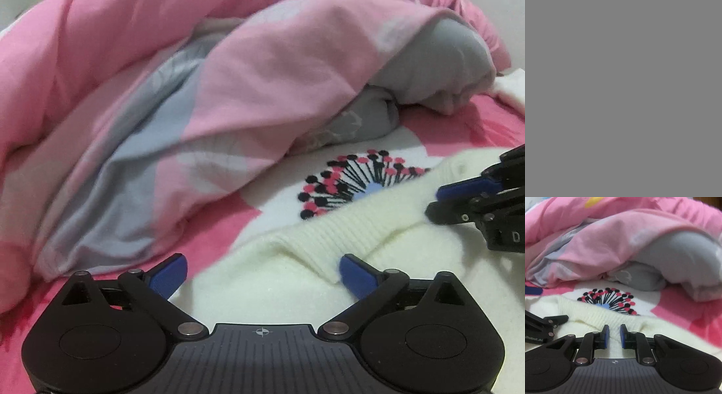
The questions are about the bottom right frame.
Prompt: What is the distance between the camera and the sweater seen at <593, 318>?
Response: 16.0 centimetres

Prompt: Looking at this photo, would you say pixel <698, 267> is nearer to the camera than pixel <562, 211>? (Y/N)
Response: Y

Prompt: For this image, is pixel <533, 229> less than 40 centimetres away from the camera? (Y/N)
Response: Y

Prompt: How much distance separates the camera from pixel <601, 232>?
Response: 17.3 centimetres

